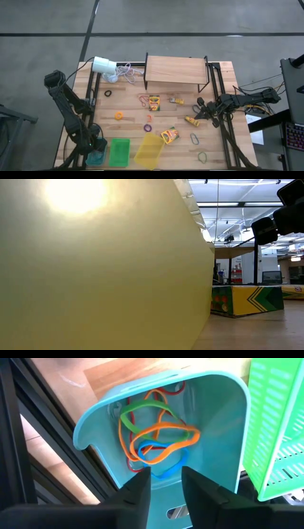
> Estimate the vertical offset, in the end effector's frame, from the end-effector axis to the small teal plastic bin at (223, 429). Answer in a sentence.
Jog 2.5cm up.
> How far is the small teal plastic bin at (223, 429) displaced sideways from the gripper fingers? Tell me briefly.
Probably 4.6cm to the right.
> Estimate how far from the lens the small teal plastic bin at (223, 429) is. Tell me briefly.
About 12.3cm from the camera.
